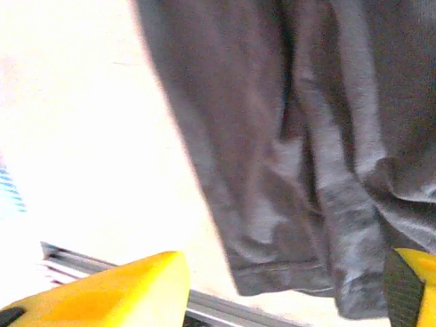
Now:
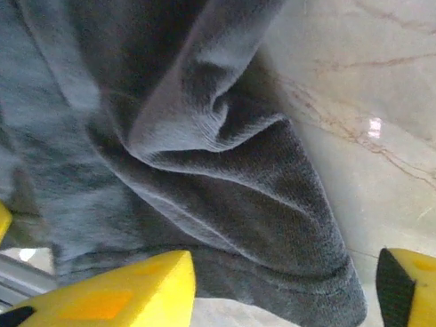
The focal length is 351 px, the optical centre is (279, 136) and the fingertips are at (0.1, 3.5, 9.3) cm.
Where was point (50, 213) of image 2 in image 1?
[342, 245]
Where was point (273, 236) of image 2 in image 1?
out of view
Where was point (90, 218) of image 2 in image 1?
[361, 249]
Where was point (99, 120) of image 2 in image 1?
[372, 178]
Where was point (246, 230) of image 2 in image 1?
out of view
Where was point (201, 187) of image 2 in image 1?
out of view
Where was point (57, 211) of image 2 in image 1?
[345, 243]
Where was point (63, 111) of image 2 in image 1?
[347, 175]
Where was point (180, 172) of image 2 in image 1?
out of view
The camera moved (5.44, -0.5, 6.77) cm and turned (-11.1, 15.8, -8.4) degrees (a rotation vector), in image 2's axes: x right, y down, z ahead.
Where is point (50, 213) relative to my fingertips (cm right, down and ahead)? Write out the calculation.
In image 1: (342, 245)
Lens distortion: small
Without the rotation = (342, 245) rotated by (11.1, -15.8, 8.4) degrees = (233, 174)
Disparity in x = 233 - 50 = 183 px
Pixels from centre = 233 - 279 = -46 px
Depth = (focal length * move right - pixels from centre * move ahead) / disparity = (351 * 5.44 - (-46) * 6.77) / 183 = (1909.44 - (-311.42)) / 183 = 2220.86 / 183 = 12.1 cm
Right of the camera = (x - centre x) * depth / focal length = (50 - 279) * 12.1 / 351 = -7.9 cm
Down from the camera = (y - centre y) * depth / focal length = (213 - 136) * 12.1 / 351 = 2.7 cm
Offset = (right, down, depth) - fingertips = (-7.9, 2.7, 12.1) - (0.1, 3.5, 9.3) = (-8.0, -0.8, 2.8) cm
Between the fingers? no
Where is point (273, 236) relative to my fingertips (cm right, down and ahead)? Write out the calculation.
In image 1: out of view, so can't triangulate
Depth ~ 10.5 cm
Right of the camera = (x - centre x) * depth / focal length = (273 - 279) * 10.5 / 351 = -0.2 cm
Down from the camera = (y - centre y) * depth / focal length = (236 - 136) * 10.5 / 351 = 3.0 cm
Offset = (right, down, depth) - fingertips = (-0.2, 3.0, 10.5) - (0.1, 3.5, 9.3) = (-0.3, -0.5, 1.2) cm
Between the fingers? maybe
